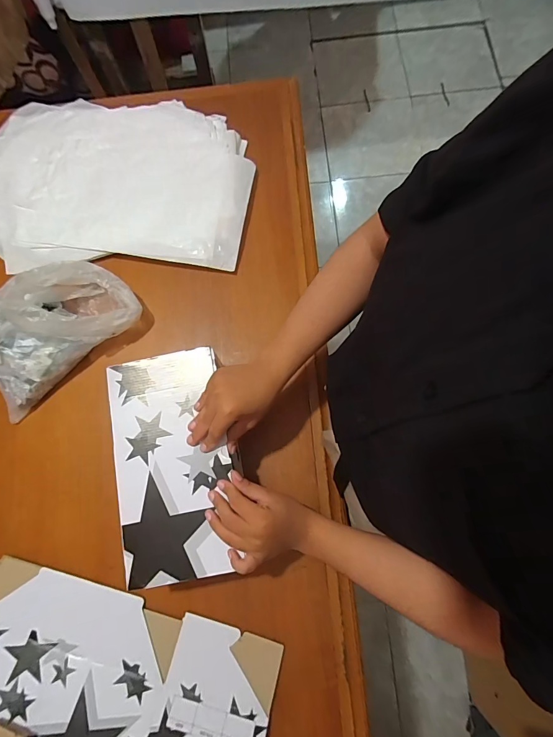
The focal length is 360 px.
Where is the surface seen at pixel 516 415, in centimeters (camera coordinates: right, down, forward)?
(28.3, 5.6, 43.4)

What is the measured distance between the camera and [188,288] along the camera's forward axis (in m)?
0.603

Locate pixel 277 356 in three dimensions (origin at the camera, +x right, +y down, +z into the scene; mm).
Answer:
(0, -14, 428)

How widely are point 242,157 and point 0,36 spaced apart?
28.86 inches

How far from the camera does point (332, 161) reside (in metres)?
1.632

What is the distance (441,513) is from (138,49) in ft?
5.725

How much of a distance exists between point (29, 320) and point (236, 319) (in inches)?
11.90

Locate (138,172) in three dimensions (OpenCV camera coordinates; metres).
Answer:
(-0.255, -0.360, 0.656)

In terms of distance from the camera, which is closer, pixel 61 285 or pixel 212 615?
pixel 212 615

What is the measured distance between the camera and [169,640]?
47.6cm

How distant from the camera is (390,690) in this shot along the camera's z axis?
3.656 ft

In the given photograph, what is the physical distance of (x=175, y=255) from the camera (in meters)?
0.606

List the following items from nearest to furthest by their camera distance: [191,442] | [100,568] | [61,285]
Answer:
[191,442], [100,568], [61,285]

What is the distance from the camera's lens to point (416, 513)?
0.432 meters

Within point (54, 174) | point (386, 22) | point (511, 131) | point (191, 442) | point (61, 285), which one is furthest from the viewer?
point (386, 22)

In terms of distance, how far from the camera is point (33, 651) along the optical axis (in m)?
0.456

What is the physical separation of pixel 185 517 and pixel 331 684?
304 millimetres

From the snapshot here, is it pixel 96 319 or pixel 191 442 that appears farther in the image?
pixel 96 319

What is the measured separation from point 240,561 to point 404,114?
6.569 feet

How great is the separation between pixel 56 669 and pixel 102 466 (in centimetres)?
26.3

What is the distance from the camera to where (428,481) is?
448 mm

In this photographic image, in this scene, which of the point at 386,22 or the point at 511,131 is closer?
the point at 511,131

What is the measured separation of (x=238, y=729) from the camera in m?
0.443
